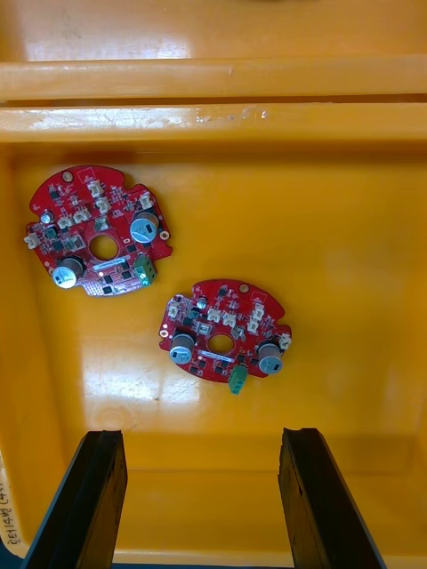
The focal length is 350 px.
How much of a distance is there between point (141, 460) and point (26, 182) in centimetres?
24.7

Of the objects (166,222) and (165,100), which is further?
(166,222)

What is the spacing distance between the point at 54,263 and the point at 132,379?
10.9 centimetres

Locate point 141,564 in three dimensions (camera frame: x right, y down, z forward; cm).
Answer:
(-5.3, 24.4, 29.1)

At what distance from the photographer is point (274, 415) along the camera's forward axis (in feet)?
0.943

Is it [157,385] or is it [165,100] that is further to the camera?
[157,385]

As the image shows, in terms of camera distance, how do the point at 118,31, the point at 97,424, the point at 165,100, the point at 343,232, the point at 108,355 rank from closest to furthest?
the point at 165,100 < the point at 118,31 < the point at 343,232 < the point at 108,355 < the point at 97,424

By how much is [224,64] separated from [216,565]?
349 mm

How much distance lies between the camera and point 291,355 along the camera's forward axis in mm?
267

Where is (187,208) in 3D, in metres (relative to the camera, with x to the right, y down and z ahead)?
(-0.012, -0.045, 0.232)

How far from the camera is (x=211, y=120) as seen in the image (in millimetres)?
156

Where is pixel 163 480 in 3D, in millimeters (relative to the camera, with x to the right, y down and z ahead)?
(-37, 181, 306)

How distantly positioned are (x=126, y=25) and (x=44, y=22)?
4.8 cm

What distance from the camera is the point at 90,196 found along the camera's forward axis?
0.219m

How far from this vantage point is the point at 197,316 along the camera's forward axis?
24.6 cm

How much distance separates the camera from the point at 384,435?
0.958ft

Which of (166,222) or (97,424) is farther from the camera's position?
(97,424)

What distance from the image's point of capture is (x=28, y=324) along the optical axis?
0.249 meters

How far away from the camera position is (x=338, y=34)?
0.646 feet

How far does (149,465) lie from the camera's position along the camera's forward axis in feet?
1.019

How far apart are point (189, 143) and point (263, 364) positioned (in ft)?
0.500

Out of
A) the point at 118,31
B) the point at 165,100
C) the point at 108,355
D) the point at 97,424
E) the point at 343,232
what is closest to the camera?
the point at 165,100

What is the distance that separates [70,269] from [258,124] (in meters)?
0.148
